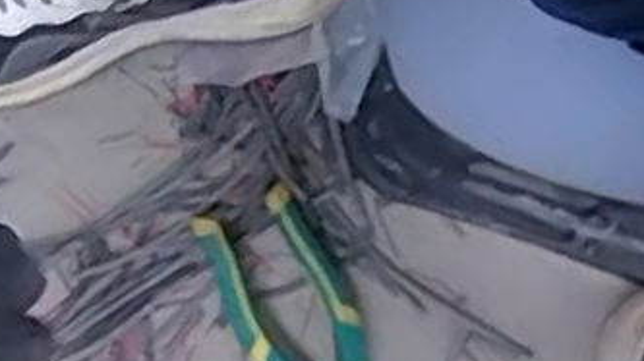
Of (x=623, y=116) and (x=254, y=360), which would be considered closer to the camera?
(x=623, y=116)

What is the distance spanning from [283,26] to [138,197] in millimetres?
123

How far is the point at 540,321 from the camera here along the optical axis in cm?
67.4

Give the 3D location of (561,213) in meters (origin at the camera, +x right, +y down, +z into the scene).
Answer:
(0.122, 0.017, 0.658)

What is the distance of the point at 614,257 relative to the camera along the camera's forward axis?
67.2 centimetres

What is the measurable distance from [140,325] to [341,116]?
15.4 centimetres

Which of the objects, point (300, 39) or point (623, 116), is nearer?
point (623, 116)

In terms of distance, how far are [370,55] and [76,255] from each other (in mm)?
190

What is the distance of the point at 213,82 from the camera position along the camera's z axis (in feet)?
2.281

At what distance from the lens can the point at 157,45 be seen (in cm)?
70.0

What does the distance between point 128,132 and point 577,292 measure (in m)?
0.256

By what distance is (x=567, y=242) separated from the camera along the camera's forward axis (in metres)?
0.677

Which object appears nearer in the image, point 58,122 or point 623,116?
point 623,116

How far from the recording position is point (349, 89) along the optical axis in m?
0.682

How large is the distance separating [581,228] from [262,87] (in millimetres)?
183

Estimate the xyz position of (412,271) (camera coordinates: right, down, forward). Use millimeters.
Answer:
(48, 48, 678)

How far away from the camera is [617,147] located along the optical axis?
1.834ft

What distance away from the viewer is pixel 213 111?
69.0cm

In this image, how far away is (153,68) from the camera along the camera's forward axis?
0.704 metres

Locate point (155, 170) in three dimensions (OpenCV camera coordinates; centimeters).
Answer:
(-9.1, -0.5, 68.2)

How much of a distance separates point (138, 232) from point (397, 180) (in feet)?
0.462
